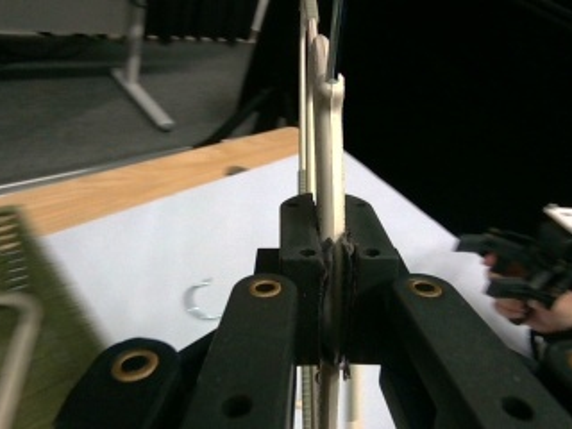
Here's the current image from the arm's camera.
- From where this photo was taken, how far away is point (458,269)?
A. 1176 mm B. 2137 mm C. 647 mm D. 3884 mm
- C
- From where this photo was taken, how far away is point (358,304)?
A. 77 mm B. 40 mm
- A
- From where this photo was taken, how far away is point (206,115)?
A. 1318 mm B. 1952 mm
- B
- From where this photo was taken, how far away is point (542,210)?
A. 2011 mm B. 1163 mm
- B
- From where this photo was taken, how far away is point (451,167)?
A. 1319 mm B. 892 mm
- A
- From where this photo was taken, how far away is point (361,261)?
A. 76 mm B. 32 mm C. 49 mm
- A
